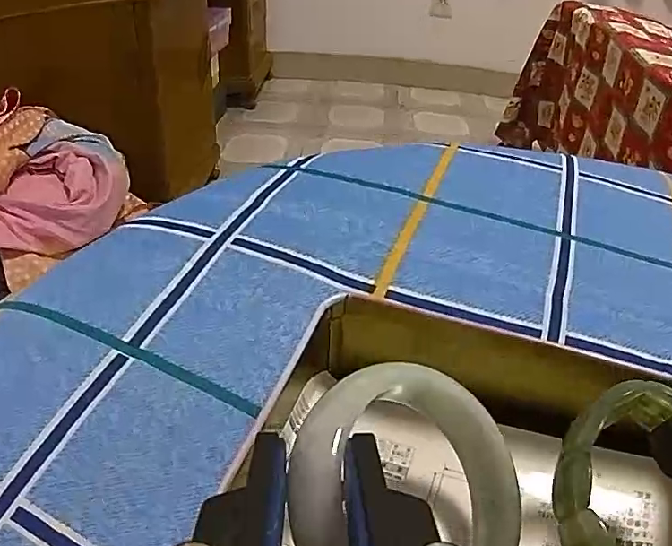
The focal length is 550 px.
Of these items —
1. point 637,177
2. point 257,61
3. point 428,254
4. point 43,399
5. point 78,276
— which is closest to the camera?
point 43,399

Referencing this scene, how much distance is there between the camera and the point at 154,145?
43.72 inches

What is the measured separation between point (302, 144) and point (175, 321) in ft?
5.061

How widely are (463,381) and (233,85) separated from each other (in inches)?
73.83

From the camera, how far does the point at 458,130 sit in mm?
1854

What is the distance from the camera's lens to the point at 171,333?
0.695 ft

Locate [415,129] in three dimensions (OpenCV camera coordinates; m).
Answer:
(0.272, -0.490, 1.829)

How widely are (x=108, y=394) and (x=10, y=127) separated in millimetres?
972

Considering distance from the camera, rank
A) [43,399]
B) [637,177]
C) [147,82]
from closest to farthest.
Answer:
[43,399]
[637,177]
[147,82]

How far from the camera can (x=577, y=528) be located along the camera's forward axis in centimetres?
11.6

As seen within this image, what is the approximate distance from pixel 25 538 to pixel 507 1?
2240 mm

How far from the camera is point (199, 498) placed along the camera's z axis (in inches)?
6.22

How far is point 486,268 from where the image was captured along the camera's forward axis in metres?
0.257

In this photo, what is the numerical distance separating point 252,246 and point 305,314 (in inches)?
1.98

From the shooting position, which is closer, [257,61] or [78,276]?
[78,276]

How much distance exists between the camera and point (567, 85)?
3.609 feet

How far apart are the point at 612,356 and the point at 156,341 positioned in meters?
0.191

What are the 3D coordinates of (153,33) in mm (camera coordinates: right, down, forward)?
(-344, -466, 952)

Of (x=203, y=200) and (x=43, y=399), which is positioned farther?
(x=203, y=200)

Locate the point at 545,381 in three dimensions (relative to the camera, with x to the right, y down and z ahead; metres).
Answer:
(0.070, 0.035, 0.173)

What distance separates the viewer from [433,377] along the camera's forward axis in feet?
0.446

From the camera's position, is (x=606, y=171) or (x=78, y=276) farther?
(x=606, y=171)

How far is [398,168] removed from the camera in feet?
1.061
